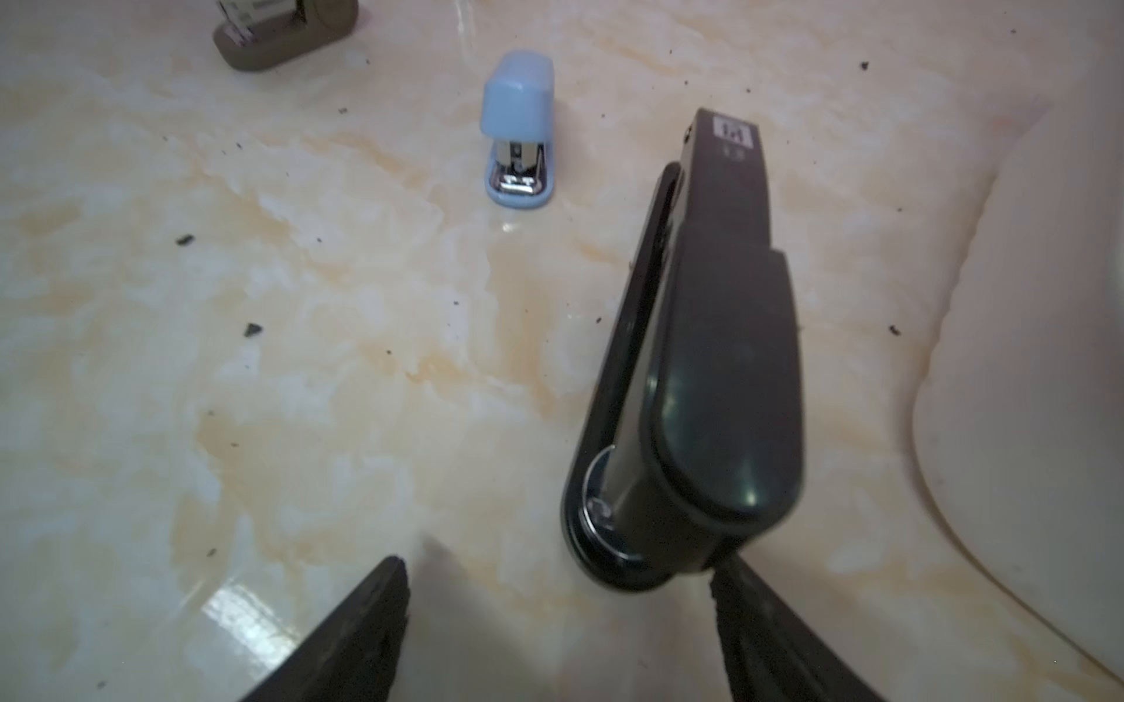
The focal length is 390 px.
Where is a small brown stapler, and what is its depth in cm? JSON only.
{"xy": [287, 31], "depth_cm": 18.4}
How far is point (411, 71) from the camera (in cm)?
19.5
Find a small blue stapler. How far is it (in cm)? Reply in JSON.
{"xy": [517, 123], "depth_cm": 13.3}
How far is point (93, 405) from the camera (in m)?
0.114
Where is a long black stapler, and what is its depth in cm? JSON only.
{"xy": [718, 341], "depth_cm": 7.0}
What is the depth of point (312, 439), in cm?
11.5
